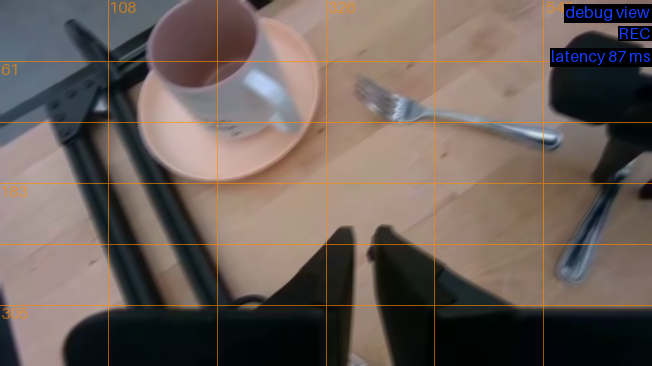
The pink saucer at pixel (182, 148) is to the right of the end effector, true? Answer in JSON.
{"value": false}
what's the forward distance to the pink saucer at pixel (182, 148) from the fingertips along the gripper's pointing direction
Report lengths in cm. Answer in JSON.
{"value_cm": 22.3}
